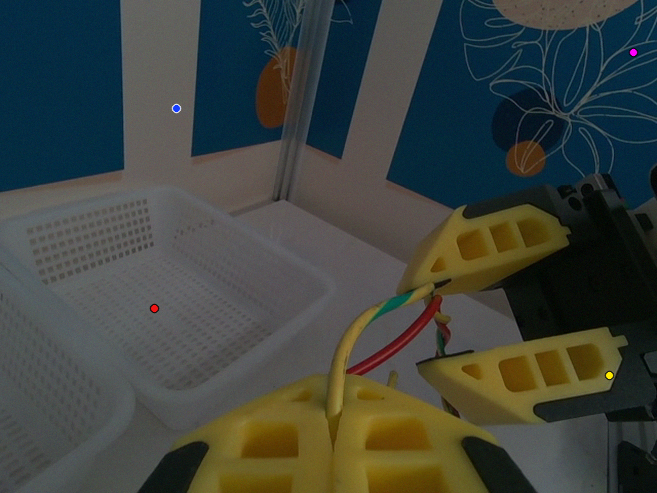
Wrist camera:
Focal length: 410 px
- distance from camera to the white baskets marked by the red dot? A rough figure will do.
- Roughly 53 cm.
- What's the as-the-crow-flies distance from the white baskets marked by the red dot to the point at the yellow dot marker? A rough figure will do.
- Roughly 52 cm.
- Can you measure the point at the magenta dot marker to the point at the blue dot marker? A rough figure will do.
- Roughly 67 cm.
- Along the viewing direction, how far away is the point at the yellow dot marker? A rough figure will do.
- Roughly 13 cm.
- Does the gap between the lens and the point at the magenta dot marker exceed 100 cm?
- No.
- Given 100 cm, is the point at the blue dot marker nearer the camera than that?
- Yes.
